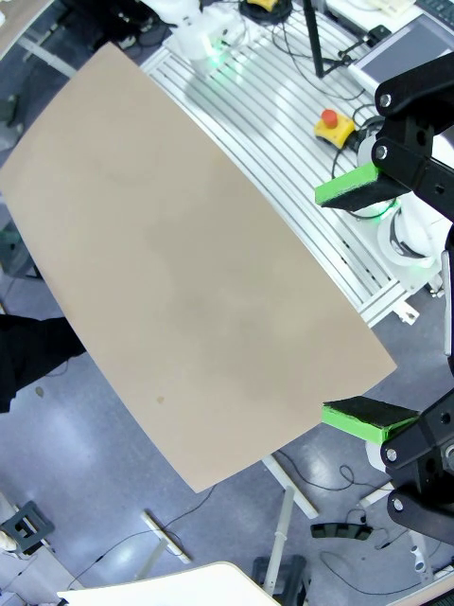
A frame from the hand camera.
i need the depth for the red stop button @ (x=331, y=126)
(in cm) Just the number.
71
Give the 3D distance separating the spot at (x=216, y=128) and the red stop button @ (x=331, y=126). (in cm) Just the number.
32
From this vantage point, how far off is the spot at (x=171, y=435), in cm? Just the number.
82
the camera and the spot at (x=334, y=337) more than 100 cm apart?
No
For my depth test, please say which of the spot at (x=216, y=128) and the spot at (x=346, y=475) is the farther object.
spot at (x=346, y=475)
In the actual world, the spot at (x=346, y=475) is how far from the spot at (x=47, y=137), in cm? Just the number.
198
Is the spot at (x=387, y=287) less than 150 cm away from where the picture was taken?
Yes
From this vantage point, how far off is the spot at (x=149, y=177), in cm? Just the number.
78
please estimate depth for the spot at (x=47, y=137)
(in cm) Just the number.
86
